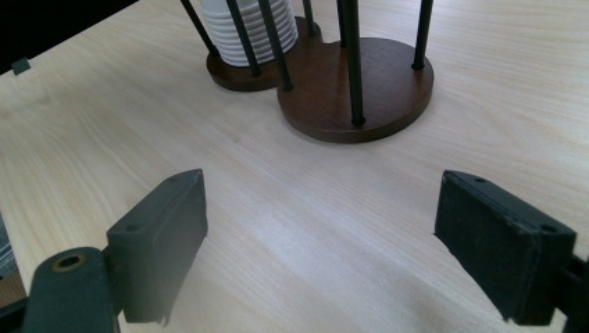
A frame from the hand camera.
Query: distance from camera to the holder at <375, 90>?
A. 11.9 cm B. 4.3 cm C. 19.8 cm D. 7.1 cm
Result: C. 19.8 cm
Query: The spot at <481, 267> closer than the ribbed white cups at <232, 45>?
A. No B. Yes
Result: B. Yes
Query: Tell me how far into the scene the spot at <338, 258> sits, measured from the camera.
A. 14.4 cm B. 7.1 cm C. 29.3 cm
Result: A. 14.4 cm
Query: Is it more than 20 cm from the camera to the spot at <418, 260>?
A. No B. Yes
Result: A. No
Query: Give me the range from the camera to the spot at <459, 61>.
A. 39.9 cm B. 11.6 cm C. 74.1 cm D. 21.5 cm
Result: D. 21.5 cm
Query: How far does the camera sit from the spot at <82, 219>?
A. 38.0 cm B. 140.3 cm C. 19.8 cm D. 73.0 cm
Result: C. 19.8 cm
